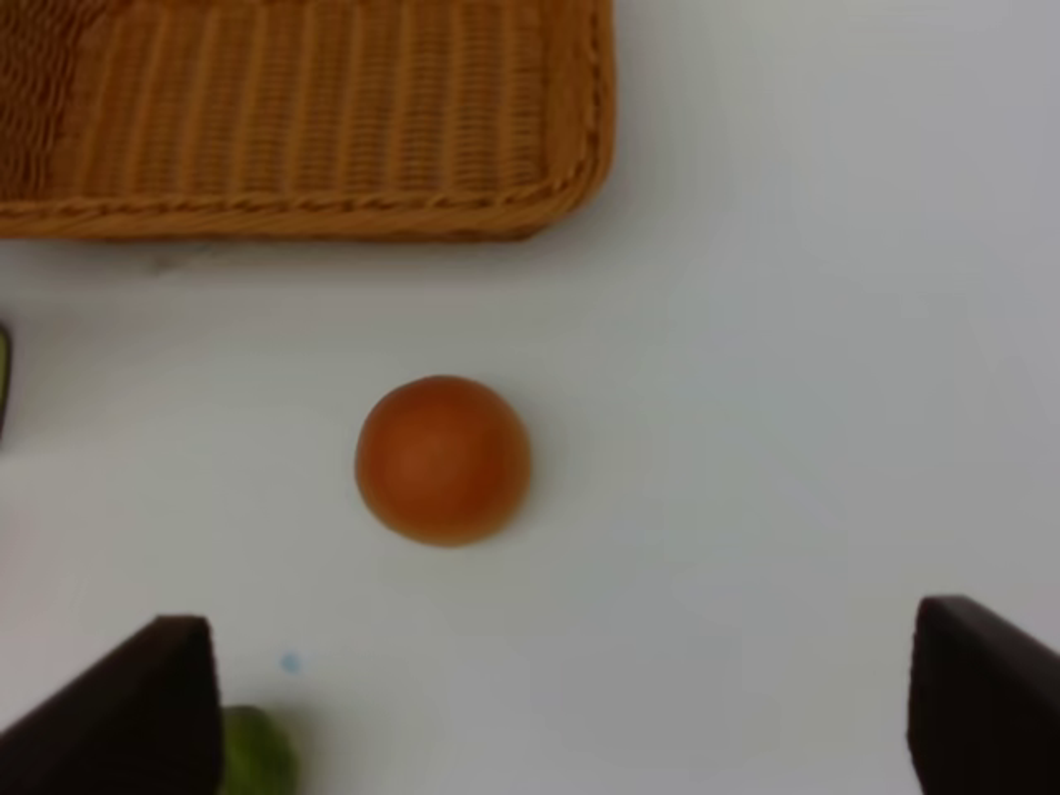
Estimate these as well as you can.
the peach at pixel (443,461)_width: 6.6 cm
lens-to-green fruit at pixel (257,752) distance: 34.4 cm
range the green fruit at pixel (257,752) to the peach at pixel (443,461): 11.7 cm
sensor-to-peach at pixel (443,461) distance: 35.7 cm
